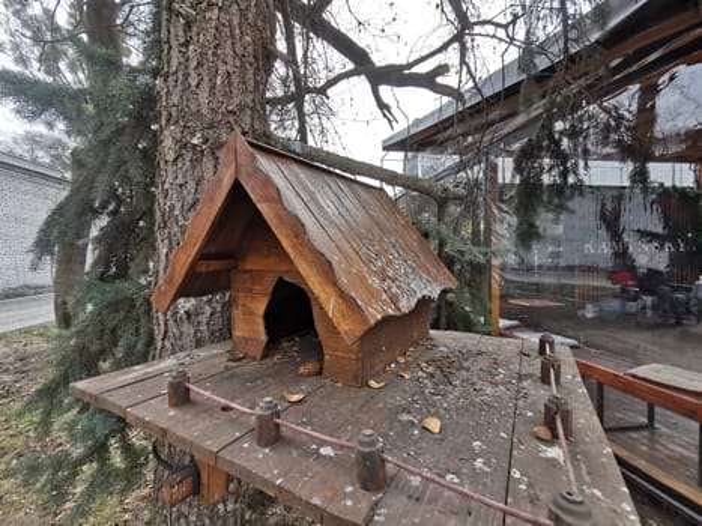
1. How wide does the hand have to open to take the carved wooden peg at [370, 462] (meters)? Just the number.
0.035
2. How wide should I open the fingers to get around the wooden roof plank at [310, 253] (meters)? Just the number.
0.066
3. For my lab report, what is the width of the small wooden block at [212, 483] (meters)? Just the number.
0.056
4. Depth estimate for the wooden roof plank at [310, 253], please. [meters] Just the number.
0.655
